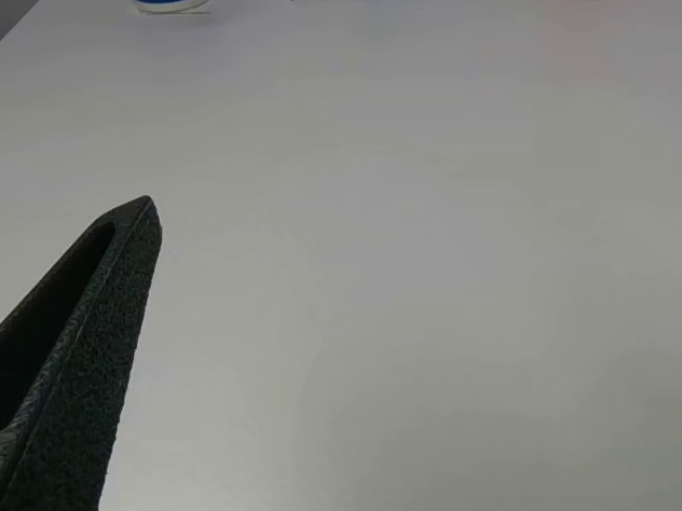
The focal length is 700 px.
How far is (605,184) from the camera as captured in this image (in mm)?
330

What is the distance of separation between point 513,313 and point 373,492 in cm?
9.3

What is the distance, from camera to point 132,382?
26.5cm

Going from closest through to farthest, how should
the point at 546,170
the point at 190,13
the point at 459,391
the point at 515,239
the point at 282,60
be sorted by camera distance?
the point at 459,391 → the point at 515,239 → the point at 546,170 → the point at 282,60 → the point at 190,13

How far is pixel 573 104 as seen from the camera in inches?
15.13

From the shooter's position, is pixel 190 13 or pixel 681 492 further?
pixel 190 13

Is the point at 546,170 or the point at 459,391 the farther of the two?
the point at 546,170

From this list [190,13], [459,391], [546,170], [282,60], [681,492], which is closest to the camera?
[681,492]

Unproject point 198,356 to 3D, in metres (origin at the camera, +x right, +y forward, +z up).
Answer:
(-0.054, 0.274, -0.039)

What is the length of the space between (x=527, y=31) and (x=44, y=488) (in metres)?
0.44

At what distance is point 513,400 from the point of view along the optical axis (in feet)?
0.81

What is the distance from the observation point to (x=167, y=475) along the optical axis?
238mm

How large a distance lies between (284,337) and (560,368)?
0.11 metres

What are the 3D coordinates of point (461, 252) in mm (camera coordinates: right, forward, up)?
(53, 304, 1)

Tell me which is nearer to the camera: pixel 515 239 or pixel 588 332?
pixel 588 332

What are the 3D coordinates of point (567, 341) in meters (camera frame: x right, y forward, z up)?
(0.087, 0.263, -0.033)

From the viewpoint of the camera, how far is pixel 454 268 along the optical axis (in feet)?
0.97

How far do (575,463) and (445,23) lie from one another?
13.25 inches

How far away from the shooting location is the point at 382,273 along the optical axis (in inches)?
11.76

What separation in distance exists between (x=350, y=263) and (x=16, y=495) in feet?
0.77

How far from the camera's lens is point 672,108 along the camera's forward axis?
0.38 meters

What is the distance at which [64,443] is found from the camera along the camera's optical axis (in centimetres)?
8.4

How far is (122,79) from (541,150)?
0.26 meters
